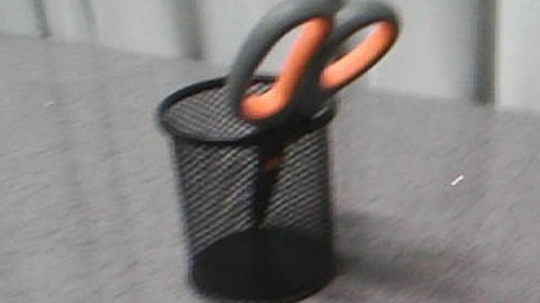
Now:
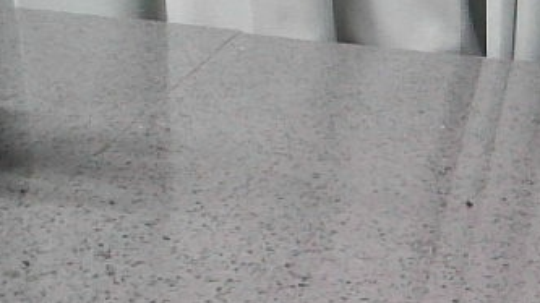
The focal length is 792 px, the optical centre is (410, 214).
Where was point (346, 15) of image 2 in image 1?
out of view
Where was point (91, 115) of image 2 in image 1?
[439, 223]
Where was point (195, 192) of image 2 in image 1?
out of view
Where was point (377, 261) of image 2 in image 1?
out of view
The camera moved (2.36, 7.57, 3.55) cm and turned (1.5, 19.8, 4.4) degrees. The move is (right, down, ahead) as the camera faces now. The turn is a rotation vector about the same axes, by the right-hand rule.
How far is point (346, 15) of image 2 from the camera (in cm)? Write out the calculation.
Same point in image 1: out of view, so can't triangulate
Depth by eye ≈ 61.2 cm
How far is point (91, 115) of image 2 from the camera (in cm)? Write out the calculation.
Same point in image 1: (439, 223)
Lens distortion: small
With the camera's turn undone = (439, 223) rotated by (-1.5, -19.8, -4.4) degrees = (159, 253)
Disparity in y = 253 − 115 = 138 px
Pixels from centre = 253 − 214 = 39 px
Depth = (focal length × move down − pixels from centre × move ahead) ÷ disparity = (792 × 7.57 − 39 × 3.55) ÷ 138 = (5995.44 − 138.45) ÷ 138 = 5856.99 ÷ 138 = 42.4 cm
